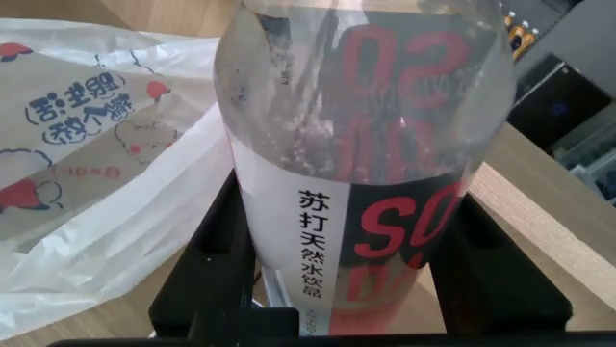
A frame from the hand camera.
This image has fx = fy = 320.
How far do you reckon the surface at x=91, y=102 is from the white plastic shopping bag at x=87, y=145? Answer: 2 inches.
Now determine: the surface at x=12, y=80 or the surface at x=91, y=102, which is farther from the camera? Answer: The surface at x=91, y=102.
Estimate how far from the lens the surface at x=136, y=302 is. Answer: 12 inches.
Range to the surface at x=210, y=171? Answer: 13 inches.
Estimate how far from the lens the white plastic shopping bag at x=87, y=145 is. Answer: 14 inches.
